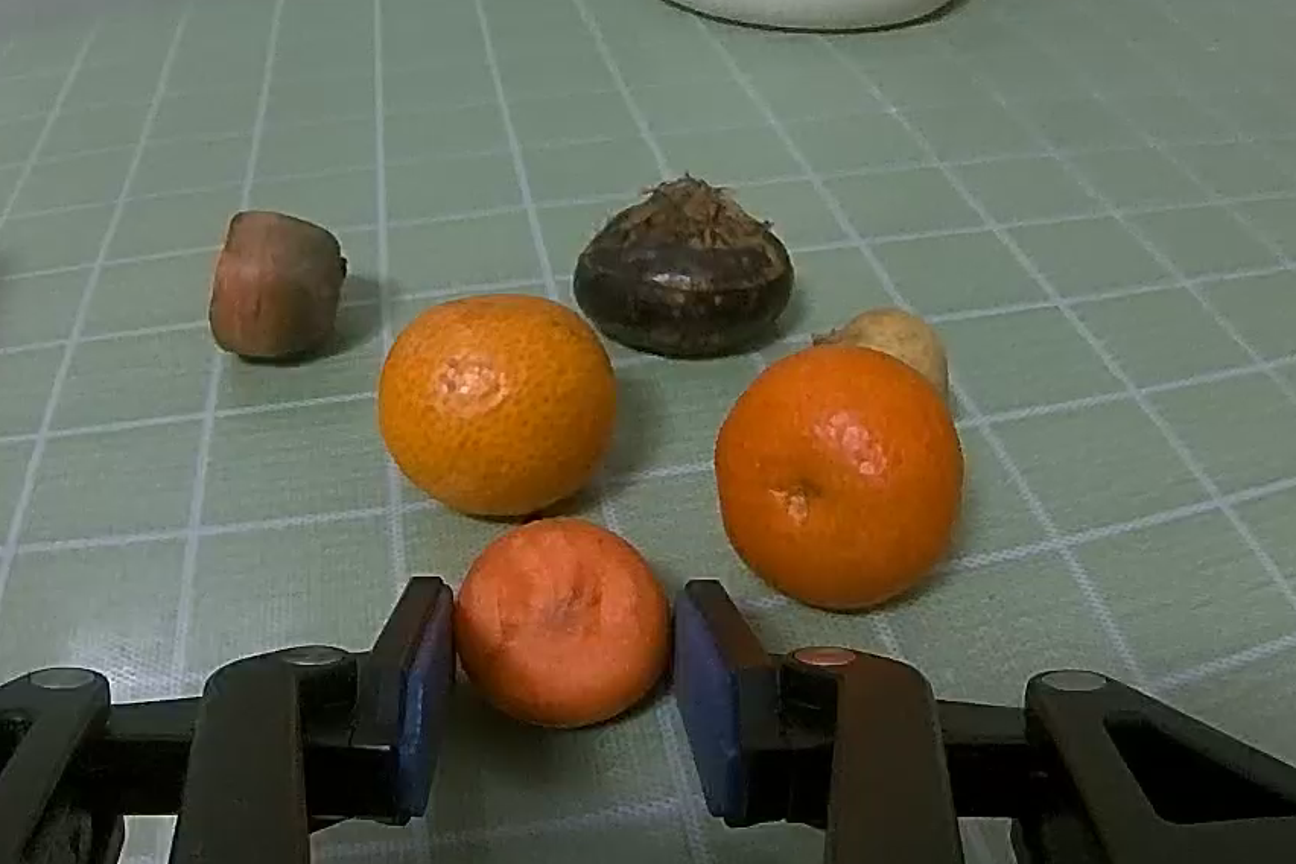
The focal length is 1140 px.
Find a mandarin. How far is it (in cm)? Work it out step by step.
Pixel: (841, 461)
Edges: (838, 344), (838, 609)
Size in pixels = 609 − 344 = 265 px
Physical size ≈ 3.9 cm
Depth = focal length × physical size ÷ size in pixels = 1140 × 3.9 ÷ 265 = 16.8 cm
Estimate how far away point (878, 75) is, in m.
0.345
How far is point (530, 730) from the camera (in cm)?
15.3
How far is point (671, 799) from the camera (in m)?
0.147
